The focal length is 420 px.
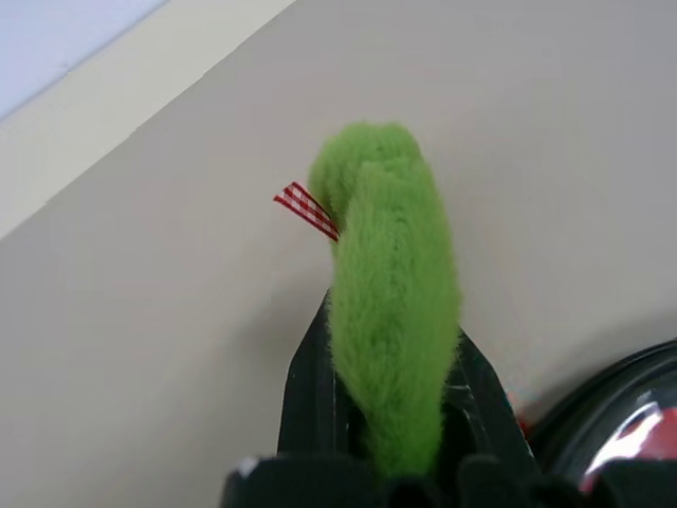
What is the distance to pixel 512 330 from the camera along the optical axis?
132mm

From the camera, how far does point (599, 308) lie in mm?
128

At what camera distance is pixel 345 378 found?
0.201ft

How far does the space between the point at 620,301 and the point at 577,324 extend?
15 millimetres

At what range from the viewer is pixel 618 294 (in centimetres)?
12.9

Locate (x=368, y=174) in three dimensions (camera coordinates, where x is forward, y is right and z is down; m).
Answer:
(0.067, 0.005, -0.013)

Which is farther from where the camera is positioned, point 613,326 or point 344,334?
point 613,326

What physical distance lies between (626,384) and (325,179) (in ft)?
0.30

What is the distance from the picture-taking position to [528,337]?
0.427ft

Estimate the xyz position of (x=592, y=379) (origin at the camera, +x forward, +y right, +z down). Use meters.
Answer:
(0.114, 0.070, 0.034)

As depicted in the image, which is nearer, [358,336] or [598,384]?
[358,336]

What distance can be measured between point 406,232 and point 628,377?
8.6cm

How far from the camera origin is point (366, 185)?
0.07 metres

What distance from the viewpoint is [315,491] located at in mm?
48

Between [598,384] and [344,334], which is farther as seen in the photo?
[598,384]

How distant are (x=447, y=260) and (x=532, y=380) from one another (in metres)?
0.08

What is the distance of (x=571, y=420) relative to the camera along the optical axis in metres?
0.11

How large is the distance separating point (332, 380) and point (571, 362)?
3.73 inches

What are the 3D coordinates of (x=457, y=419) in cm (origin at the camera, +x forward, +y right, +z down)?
(6.0, 1.7, 2.4)

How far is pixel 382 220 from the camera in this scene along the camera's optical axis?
0.06m

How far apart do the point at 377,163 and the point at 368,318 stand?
0.087 ft
